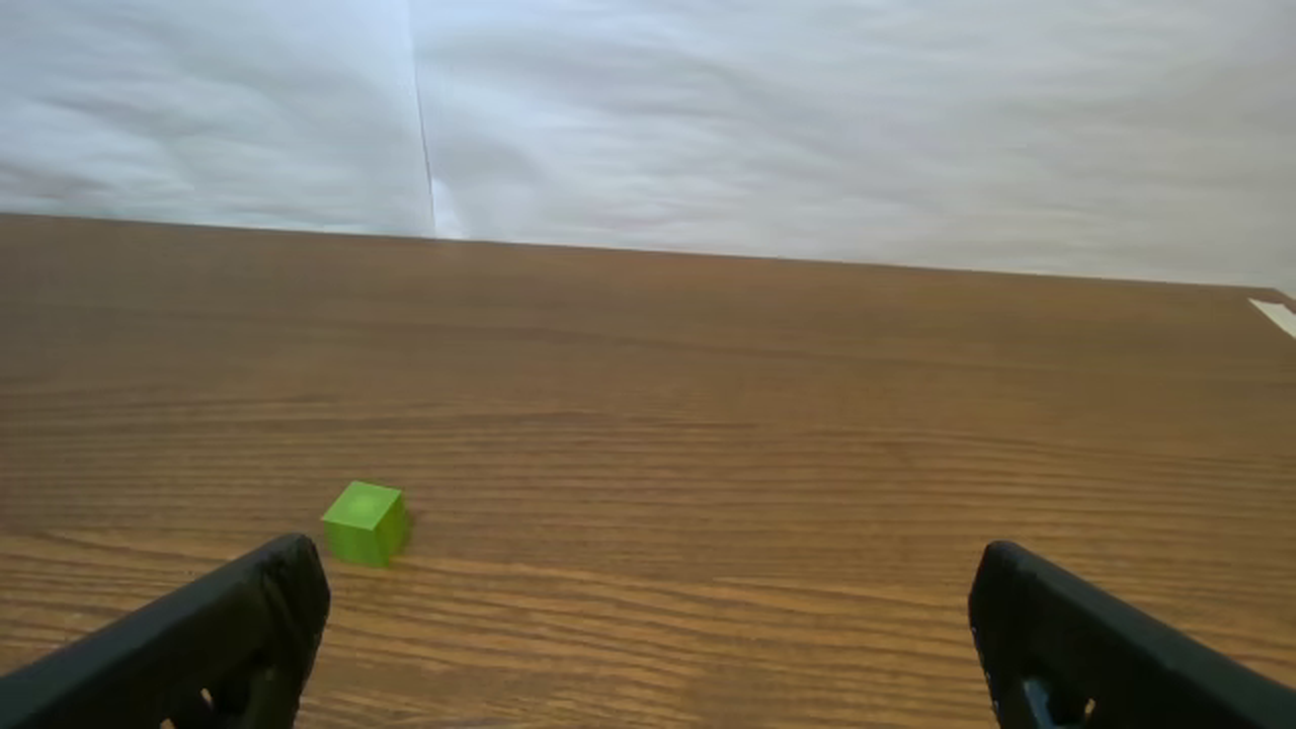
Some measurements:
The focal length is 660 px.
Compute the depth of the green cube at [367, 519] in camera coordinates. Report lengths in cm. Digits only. 29.9
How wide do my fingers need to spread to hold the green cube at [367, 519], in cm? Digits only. 3.9
